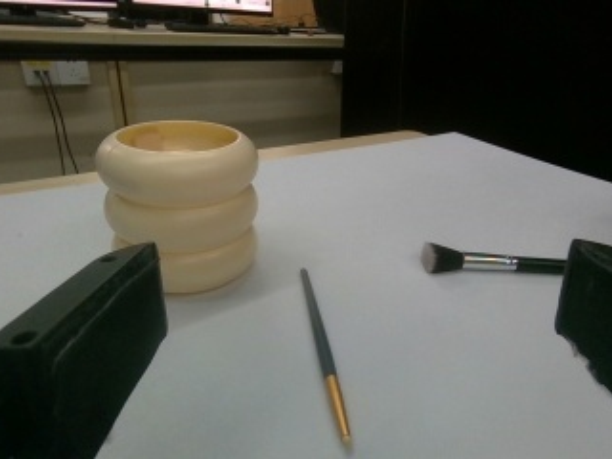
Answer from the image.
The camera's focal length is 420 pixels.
Question: What's the distance to point (33, 81) from the camera position?
Answer: 1.225 m

Question: Which has the larger depth value, point (492, 121) or point (408, 423)?
Answer: point (492, 121)

Question: Distance from point (415, 297) to point (492, 121)?
Answer: 1.121 m

Question: What's the camera's distance to point (415, 297)?
Answer: 0.298 m

Question: How much distance lies between point (547, 335) and point (18, 167), point to point?
Answer: 1.479 m

